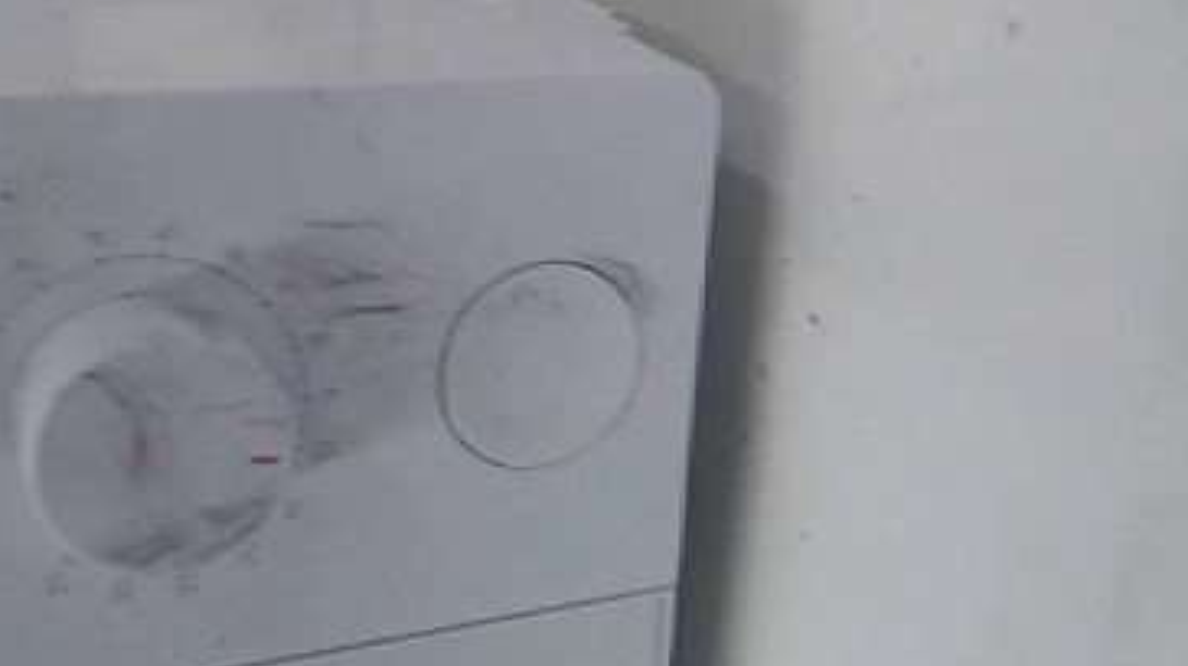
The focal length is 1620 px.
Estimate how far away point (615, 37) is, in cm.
26.8
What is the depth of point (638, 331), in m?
0.266
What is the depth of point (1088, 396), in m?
0.212
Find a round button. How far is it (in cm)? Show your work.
Pixel: (543, 354)
Edges: (541, 266), (541, 465)
Size in pixels = 465 - 266 = 199 px
True size ≈ 3.3 cm
Depth = focal length · true size / size in pixels = 1620 · 3.3 / 199 = 26.9 cm
